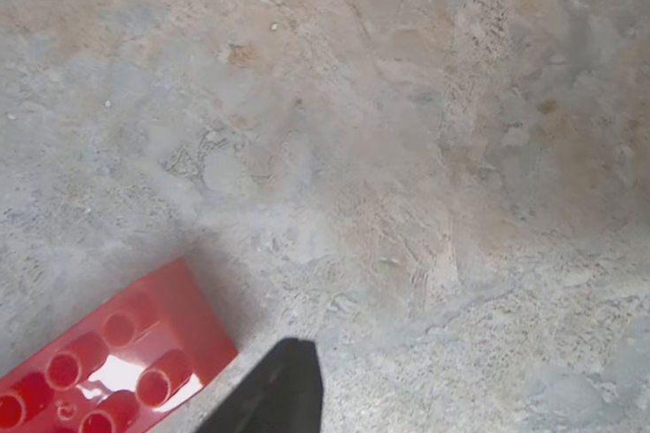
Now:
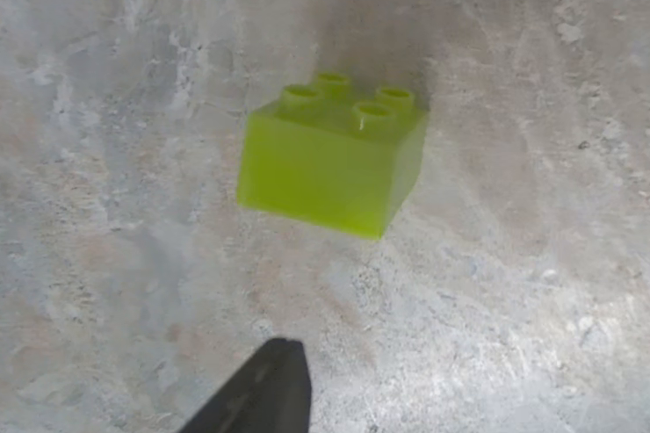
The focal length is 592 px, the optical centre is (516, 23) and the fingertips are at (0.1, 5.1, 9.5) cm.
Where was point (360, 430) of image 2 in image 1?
[643, 291]
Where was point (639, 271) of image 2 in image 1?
out of view
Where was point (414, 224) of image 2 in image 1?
out of view
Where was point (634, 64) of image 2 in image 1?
out of view
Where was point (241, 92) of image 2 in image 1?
out of view
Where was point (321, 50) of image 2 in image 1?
out of view
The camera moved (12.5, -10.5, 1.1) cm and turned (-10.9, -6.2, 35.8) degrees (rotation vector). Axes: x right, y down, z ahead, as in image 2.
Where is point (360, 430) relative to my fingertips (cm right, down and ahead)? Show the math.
Match in image 1: (643, 291)
Lens distortion: small
Corrected for the turn = (643, 291) rotated by (10.9, 6.2, -35.8) degrees = (800, 39)
Shift in x = 800 - 360 = 440 px
Pixels from centre = 800 - 516 = 284 px
Depth = (focal length * move right - pixels from centre * move ahead) / shift = (592 * 12.5 - 284 * 1.1) / 440 = (7400 - 312.4) / 440 = 7087.6 / 440 = 16.1 cm
Right of the camera: about -4.2 cm
Down from the camera: about 10.3 cm
From the fingertips = (right, down, depth) - fingertips = (-4.2, 10.3, 16.1) - (0.1, 5.1, 9.5) = (-4.3, 5.2, 6.6) cm
If I closed now, would that point be between the fingertips? no
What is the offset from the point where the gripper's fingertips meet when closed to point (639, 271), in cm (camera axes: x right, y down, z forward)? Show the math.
Match in image 1: out of view, so can't triangulate
Estimated depth: about 15.2 cm
Right of the camera: about 3.2 cm
Down from the camera: about 5.9 cm
From the fingertips = (right, down, depth) - fingertips = (3.2, 5.9, 15.2) - (0.1, 5.1, 9.5) = (3.1, 0.8, 5.7) cm
If I closed now, would that point be between the fingertips? no
